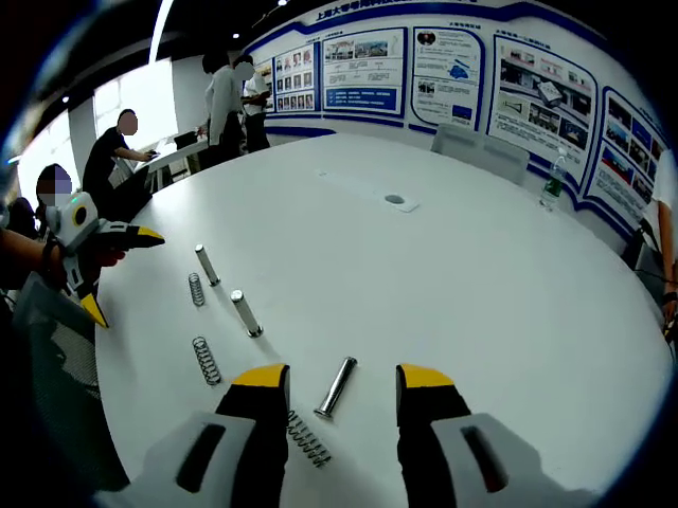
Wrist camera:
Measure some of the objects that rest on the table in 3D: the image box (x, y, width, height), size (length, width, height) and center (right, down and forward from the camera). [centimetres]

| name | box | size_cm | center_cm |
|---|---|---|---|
| silver metal pin | [230, 290, 33, 48] | [1.3, 1.1, 5.8] | [-8.4, 5.8, 18.8] |

